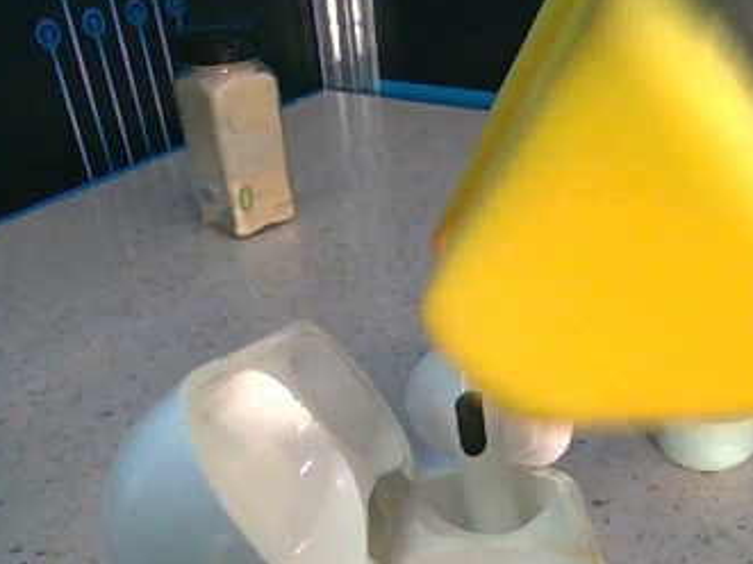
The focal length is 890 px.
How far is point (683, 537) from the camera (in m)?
0.284
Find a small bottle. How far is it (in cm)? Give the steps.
Pixel: (226, 89)
Edge pixels: (213, 27), (254, 230)
Size in pixels = √((254 - 213)² + (230 - 27)²) = 207 px
Physical size ≈ 10.5 cm
Depth = focal length × physical size / size in pixels = 890 × 10.5 / 207 = 45.1 cm
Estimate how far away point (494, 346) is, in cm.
7.3
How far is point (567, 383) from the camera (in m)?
0.070
